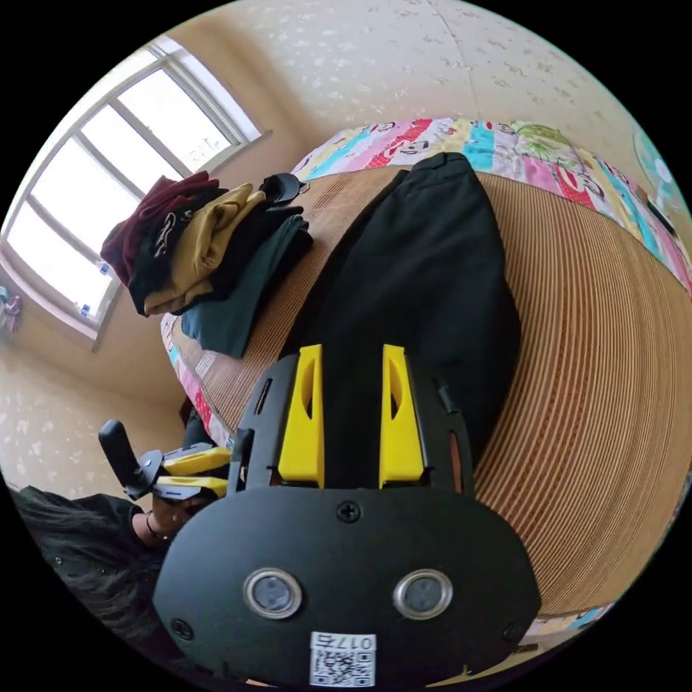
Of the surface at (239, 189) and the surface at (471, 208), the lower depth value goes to the surface at (471, 208).
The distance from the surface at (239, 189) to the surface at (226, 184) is 1178mm.
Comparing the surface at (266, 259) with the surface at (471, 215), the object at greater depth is the surface at (266, 259).
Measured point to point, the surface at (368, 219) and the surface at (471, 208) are 213mm apart.
